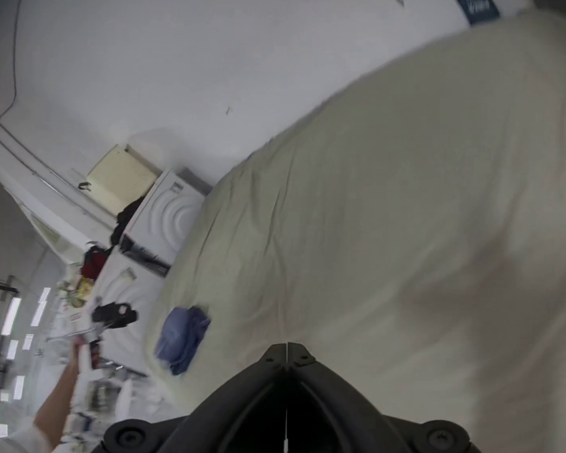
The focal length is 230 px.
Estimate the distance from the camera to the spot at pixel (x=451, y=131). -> 33.8 centimeters
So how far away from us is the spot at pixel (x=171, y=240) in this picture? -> 130.8 centimeters
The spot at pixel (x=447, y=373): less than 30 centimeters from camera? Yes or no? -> Yes
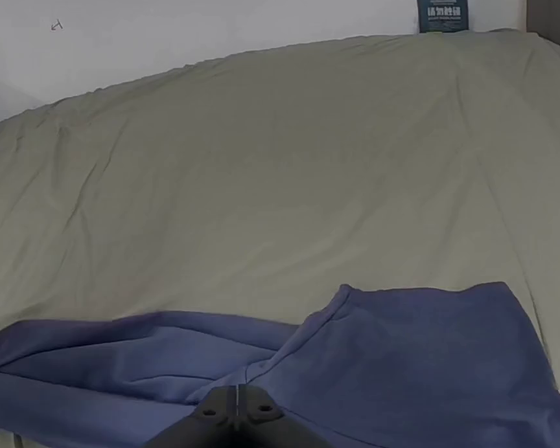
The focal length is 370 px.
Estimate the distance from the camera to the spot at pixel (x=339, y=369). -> 27.6 centimeters
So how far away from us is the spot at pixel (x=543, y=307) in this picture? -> 29.6 centimeters
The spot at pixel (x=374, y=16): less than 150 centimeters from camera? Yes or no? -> Yes
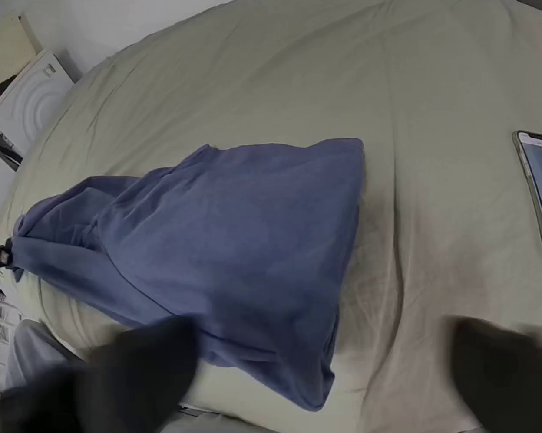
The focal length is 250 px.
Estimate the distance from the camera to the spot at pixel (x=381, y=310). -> 14.8 centimeters
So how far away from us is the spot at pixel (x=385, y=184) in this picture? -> 18.7 centimeters
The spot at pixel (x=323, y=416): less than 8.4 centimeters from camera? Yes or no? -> No
